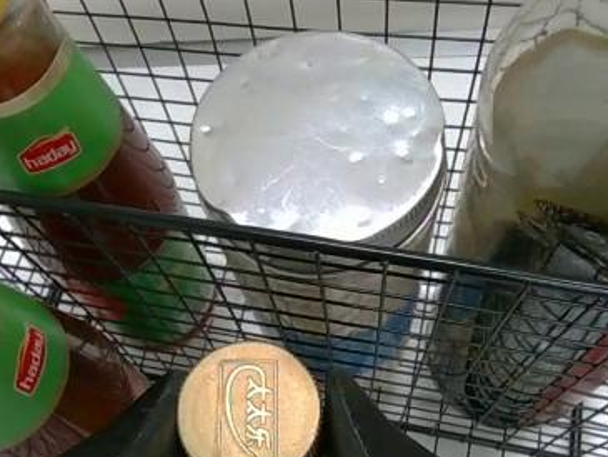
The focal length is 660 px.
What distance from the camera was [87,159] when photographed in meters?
0.17

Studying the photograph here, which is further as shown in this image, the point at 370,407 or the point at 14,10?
the point at 14,10

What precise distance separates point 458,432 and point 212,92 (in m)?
0.20

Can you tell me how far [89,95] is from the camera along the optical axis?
0.16m

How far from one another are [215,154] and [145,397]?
5.5cm

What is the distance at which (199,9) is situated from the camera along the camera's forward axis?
1.337 feet

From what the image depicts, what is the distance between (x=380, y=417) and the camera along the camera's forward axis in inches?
4.19

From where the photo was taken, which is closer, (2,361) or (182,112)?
(2,361)

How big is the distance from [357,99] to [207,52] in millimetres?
278

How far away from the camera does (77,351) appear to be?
0.16 meters

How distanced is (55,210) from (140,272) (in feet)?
0.20

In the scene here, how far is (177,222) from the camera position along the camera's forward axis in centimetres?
13.3

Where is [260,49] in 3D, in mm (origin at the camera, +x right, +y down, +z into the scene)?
(-10, -41, 157)

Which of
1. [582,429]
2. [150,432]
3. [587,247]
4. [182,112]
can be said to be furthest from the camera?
[182,112]

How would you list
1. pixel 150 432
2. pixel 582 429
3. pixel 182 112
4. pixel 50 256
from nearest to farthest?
pixel 150 432
pixel 50 256
pixel 582 429
pixel 182 112

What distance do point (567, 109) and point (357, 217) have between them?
43mm

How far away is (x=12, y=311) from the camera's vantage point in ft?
0.44

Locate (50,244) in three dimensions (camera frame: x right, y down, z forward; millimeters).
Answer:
(-74, 5, 191)

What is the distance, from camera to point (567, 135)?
12.3 cm

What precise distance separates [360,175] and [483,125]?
26 millimetres

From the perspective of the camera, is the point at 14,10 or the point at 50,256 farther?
the point at 50,256

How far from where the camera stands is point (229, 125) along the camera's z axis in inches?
5.83

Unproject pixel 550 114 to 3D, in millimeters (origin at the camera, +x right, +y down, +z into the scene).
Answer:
(45, -21, 124)
